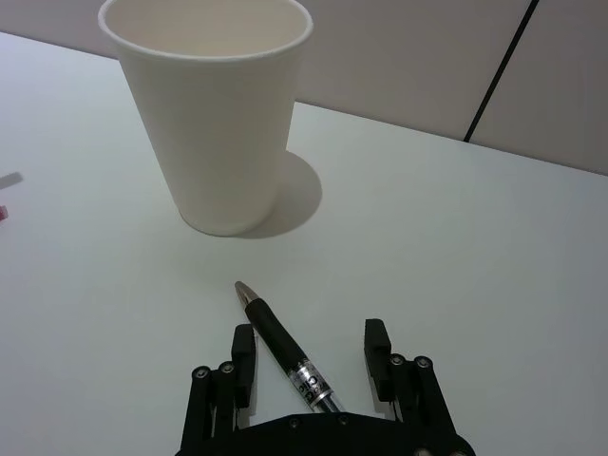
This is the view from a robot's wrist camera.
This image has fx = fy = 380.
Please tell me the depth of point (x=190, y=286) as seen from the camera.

approximately 21.6 cm

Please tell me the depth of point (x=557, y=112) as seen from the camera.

approximately 28.4 cm

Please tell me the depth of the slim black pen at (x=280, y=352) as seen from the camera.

approximately 17.6 cm

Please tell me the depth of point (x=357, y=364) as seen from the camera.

approximately 19.4 cm

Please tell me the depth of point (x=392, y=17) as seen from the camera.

approximately 27.0 cm

